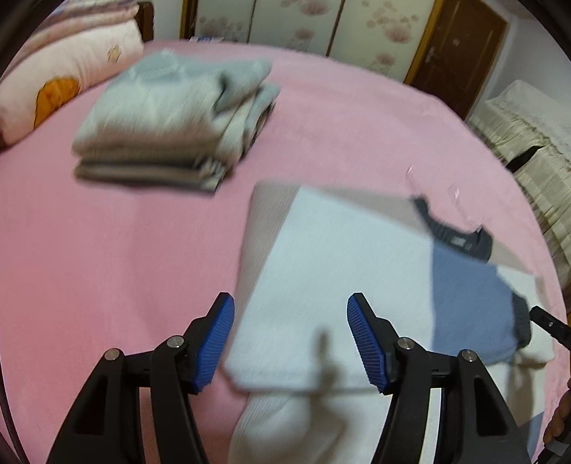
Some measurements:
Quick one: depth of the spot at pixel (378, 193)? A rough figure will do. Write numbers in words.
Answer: ten inches
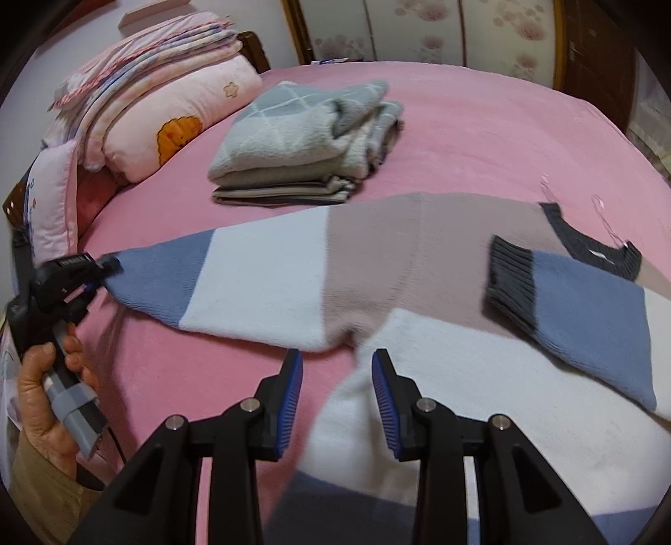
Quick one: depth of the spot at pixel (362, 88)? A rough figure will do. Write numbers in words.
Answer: eleven inches
